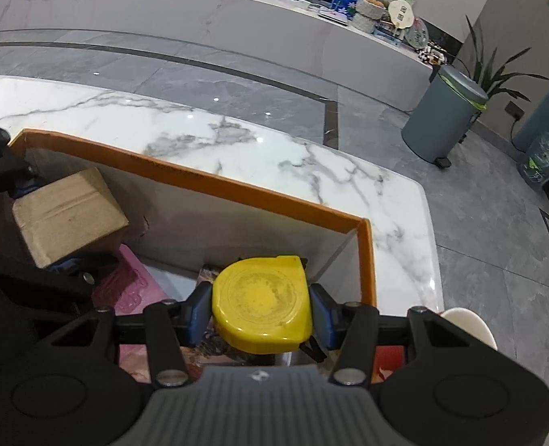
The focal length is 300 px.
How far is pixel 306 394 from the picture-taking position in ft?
0.180

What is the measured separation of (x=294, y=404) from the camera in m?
0.052

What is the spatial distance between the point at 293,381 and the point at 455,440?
0.037 m

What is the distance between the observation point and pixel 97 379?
0.173 ft

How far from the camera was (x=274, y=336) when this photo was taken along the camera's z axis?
0.387 ft

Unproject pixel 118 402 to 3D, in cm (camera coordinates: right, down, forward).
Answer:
(-3.2, 3.7, 4.8)

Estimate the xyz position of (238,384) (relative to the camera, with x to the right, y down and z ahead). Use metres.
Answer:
(-0.008, 0.035, 0.058)

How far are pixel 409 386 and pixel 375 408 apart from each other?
0.035ft

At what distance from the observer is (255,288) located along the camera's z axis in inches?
5.31

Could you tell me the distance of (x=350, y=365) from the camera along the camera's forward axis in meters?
0.066

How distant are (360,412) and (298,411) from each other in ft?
0.040

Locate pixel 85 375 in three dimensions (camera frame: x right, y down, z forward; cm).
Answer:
(-4.4, 3.6, 5.3)

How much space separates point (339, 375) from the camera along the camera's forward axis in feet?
0.201

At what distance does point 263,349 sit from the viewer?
119 mm

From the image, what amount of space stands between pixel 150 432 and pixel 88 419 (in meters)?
0.014

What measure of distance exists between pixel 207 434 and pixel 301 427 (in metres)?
0.017

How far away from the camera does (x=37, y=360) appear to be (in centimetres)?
5.3
